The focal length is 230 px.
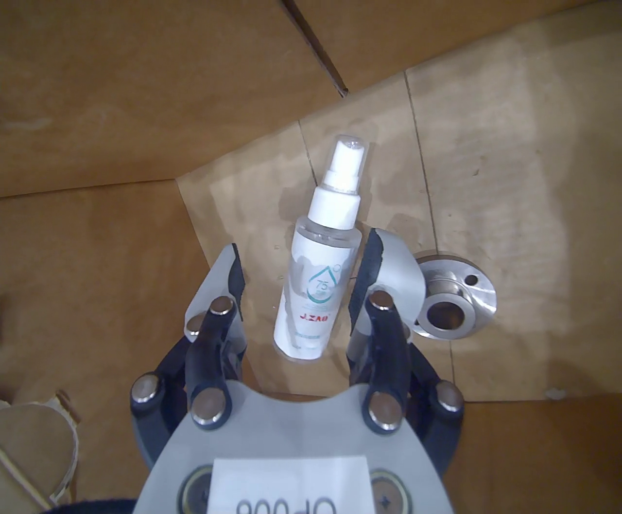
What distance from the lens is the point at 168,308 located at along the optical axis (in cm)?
16.4

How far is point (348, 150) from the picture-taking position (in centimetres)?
11.3

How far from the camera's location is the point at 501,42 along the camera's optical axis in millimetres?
94

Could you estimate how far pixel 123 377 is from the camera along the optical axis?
130mm

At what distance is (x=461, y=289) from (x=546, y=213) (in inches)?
2.29

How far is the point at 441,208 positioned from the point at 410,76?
0.233 feet

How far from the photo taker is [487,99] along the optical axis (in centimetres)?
10.5

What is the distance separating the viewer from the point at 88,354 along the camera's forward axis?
0.118 meters

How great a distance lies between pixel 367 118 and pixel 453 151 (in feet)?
0.161

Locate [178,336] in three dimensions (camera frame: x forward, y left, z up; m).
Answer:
(0.166, 0.087, -0.062)

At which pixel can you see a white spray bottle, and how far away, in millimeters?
[314, 273], 118 millimeters

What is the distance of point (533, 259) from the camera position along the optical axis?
11.8 centimetres

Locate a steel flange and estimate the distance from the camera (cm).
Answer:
(448, 302), 12.6 cm

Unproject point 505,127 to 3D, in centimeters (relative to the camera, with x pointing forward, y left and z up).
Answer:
(10.5, -10.2, 6.0)

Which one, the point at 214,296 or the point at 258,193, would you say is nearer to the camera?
the point at 214,296

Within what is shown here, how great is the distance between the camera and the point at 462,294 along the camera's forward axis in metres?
0.122

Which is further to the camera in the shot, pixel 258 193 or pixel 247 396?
pixel 258 193

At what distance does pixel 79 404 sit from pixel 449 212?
219mm
